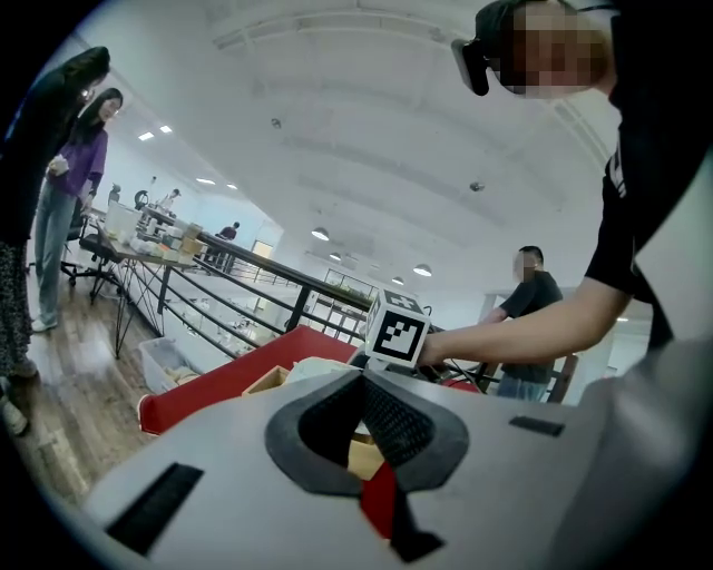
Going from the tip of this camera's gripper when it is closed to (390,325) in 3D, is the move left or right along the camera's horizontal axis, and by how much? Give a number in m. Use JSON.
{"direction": "right", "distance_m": 0.030}

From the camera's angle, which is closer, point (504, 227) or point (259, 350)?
point (259, 350)

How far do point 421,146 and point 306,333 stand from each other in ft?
10.83

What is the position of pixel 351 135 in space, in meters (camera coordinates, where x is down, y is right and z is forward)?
(-2.823, -0.120, 2.566)

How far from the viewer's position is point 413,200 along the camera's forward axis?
3696 mm

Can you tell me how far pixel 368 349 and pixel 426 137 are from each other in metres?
3.31

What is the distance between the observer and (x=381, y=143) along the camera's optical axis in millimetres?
2543

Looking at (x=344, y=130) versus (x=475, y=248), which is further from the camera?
(x=475, y=248)

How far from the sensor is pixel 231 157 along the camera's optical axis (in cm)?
242.3

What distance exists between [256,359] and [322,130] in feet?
12.92

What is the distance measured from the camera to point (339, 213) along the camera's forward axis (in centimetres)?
539.8

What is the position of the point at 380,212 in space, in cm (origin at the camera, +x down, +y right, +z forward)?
(-207.8, 65.0, 459.4)

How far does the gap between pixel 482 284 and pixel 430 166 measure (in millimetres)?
3032

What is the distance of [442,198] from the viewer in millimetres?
3236

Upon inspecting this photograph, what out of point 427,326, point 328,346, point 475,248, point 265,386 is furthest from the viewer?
point 475,248

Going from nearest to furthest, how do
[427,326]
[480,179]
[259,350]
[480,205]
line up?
1. [427,326]
2. [259,350]
3. [480,179]
4. [480,205]

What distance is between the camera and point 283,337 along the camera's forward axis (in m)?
0.65

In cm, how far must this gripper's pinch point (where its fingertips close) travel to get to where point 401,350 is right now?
9.8

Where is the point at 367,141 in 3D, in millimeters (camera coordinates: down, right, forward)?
(-2701, 175, 2625)

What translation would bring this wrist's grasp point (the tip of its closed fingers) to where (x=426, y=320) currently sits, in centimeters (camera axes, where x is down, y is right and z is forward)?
(-0.9, 7.5, 8.5)

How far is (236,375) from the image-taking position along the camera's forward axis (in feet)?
1.03

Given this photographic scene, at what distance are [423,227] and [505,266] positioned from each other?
7.717 feet

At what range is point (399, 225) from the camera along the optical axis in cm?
483.7

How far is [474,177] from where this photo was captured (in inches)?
93.70

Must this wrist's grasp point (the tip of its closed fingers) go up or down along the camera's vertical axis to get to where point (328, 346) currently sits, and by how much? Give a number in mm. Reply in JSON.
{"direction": "down", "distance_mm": 257}

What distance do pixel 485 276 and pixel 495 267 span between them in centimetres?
36.7

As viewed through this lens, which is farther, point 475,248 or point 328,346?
point 475,248
